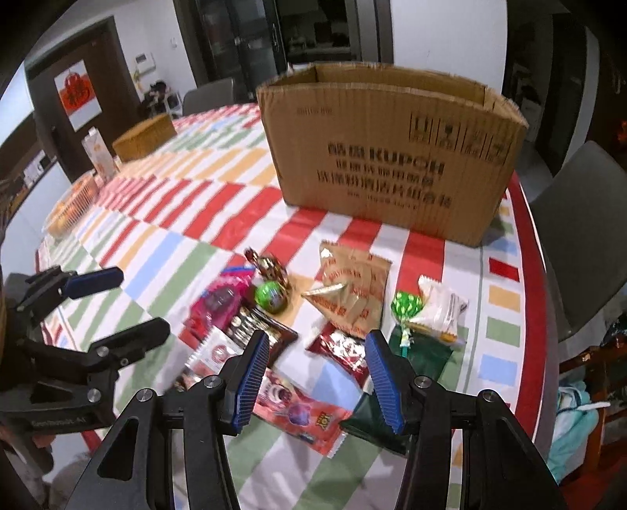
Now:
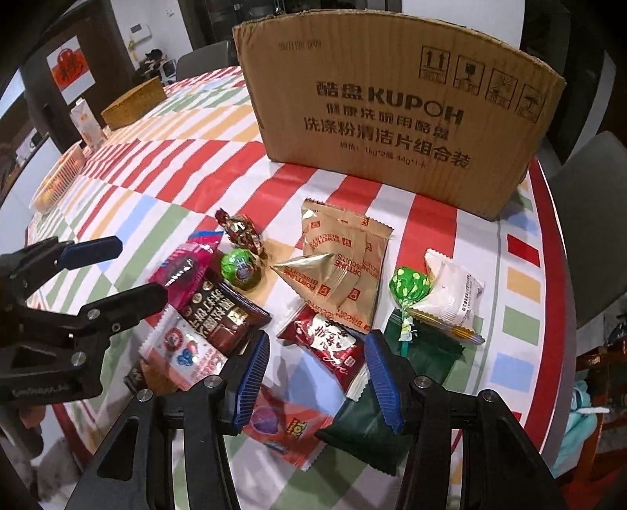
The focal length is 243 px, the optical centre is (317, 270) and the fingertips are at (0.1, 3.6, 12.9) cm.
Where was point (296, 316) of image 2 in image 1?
[320, 332]
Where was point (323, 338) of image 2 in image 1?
[342, 348]
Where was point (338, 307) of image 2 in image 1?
[353, 324]
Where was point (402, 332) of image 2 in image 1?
[402, 339]
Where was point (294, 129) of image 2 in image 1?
[308, 179]
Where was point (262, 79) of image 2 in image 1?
[282, 138]
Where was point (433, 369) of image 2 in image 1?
[429, 369]
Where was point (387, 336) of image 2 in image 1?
[390, 344]
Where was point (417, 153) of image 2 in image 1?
[410, 199]
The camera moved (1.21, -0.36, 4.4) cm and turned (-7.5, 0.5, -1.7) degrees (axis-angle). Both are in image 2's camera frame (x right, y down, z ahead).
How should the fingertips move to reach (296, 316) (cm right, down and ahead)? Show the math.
Same point in image 1: (320, 332)
Lens distortion: small
With the camera's turn undone = (320, 332) rotated by (7.5, -0.5, 1.7) degrees = (316, 299)
Disparity in x = 316 - 296 = 20 px
Pixels from centre = 316 - 317 = -1 px
Depth = (focal length × move right - pixels from centre × move ahead) / disparity = (243 × 1.21 - (-1) × 4.4) / 20 = (294.03 - (-4.4)) / 20 = 298.43 / 20 = 14.9 cm
Right of the camera = (x - centre x) × depth / focal length = (296 - 317) × 14.9 / 243 = -1.3 cm
Down from the camera = (y - centre y) × depth / focal length = (316 - 270) × 14.9 / 243 = 2.8 cm
From the fingertips = (right, down, depth) - fingertips = (-1.3, 2.8, 14.9) - (0.1, 3.6, 12.9) = (-1.4, -0.8, 2.0) cm
Between the fingers? no
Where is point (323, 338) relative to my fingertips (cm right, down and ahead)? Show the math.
Same point in image 1: (342, 348)
Lens distortion: small
With the camera's turn undone = (342, 348) rotated by (7.5, -0.5, 1.7) degrees = (337, 315)
Disparity in y = 315 - 338 = -23 px
Pixels from centre = 315 - 270 = 45 px
Depth = (focal length × move down - pixels from centre × move ahead) / disparity = (243 × (-0.36) - 45 × 4.4) / (-23) = (-87.48 - 198) / (-23) = -285.48 / (-23) = 12.4 cm
Right of the camera = (x - centre x) × depth / focal length = (323 - 317) × 12.4 / 243 = 0.3 cm
Down from the camera = (y - centre y) × depth / focal length = (338 - 270) × 12.4 / 243 = 3.5 cm
From the fingertips = (right, down, depth) - fingertips = (0.3, 3.5, 12.4) - (0.1, 3.6, 12.9) = (0.2, -0.1, -0.5) cm
Between the fingers? yes
